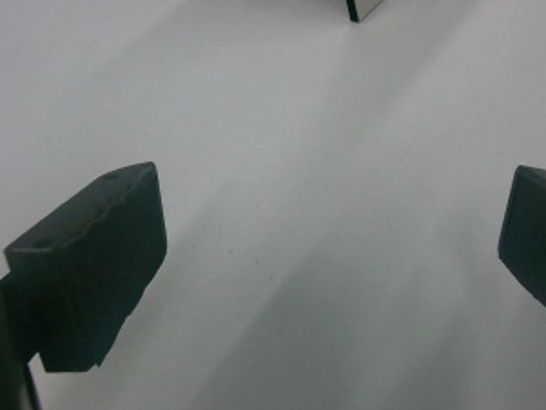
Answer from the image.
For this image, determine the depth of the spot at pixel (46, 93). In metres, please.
0.205 m

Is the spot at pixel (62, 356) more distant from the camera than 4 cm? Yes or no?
Yes

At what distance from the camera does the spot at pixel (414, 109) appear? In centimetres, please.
15.2 cm

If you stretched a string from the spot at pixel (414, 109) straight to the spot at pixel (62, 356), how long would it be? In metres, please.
0.139 m

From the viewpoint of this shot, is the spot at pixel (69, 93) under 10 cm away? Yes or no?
No

